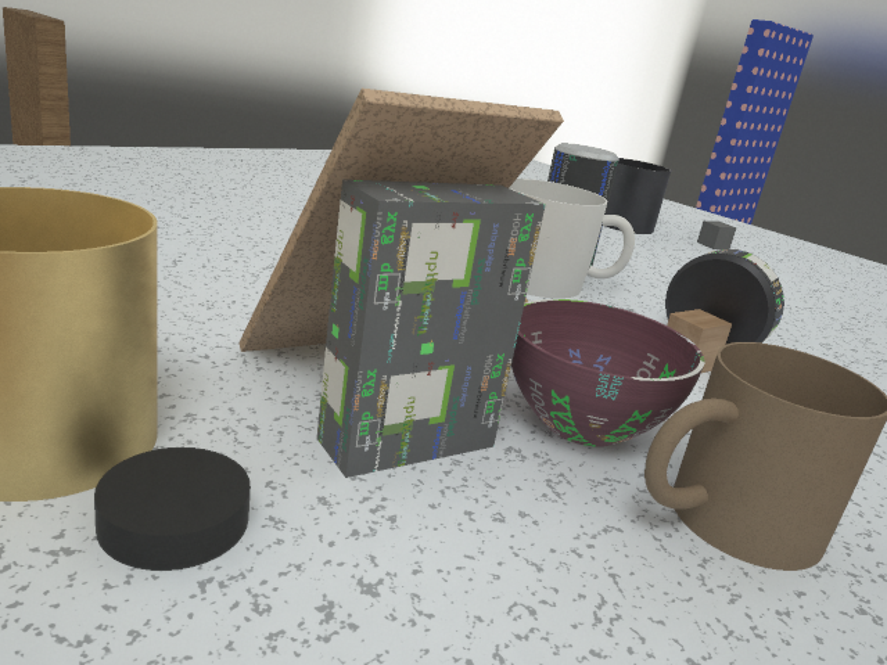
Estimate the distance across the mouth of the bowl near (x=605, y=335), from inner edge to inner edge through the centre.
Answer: 10.7 cm
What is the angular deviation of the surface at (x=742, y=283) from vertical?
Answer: 0°
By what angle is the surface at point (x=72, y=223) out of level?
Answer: 90°
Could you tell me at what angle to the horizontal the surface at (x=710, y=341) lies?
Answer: 90°
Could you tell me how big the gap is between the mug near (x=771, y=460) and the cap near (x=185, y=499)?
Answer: 17.5 cm
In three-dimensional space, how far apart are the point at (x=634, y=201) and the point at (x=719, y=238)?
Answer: 12.4 cm
